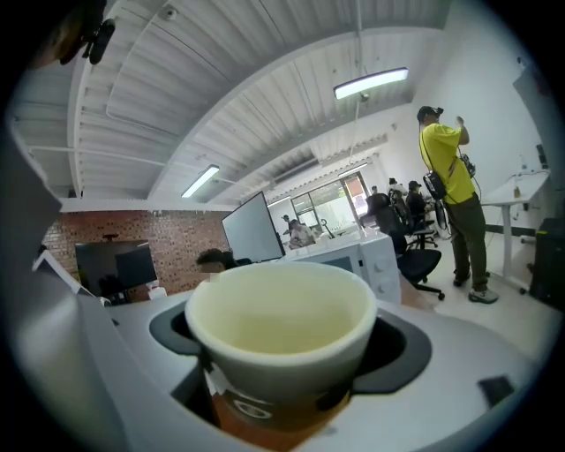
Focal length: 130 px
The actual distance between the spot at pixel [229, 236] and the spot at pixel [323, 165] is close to 3.80m.
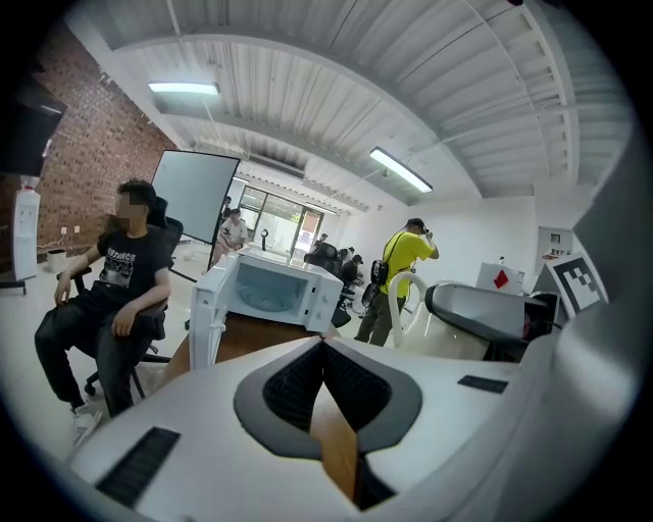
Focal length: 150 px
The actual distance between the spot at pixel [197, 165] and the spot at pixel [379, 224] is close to 4.37m.
